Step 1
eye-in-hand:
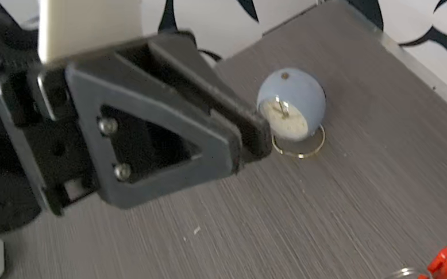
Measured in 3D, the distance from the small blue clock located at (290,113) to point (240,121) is 12.5 in.
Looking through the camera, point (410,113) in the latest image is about 19.5 in away.
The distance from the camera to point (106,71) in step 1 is 6.9 in.
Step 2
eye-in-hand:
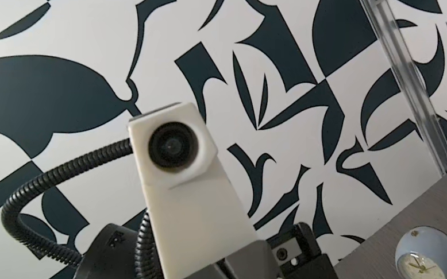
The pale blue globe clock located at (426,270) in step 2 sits 19.4 in from the camera.
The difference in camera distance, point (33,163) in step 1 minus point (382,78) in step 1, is -14.0 in.
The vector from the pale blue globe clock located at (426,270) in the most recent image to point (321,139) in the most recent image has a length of 12.7 in.
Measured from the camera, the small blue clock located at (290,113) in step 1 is 18.6 in away.
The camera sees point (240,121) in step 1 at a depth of 6.5 in.
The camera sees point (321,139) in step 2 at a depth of 29.6 in.
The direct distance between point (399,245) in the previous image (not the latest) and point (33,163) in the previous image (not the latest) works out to 14.6 in.
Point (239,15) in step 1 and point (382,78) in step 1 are 11.5 in apart.
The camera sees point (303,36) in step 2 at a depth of 28.0 in.
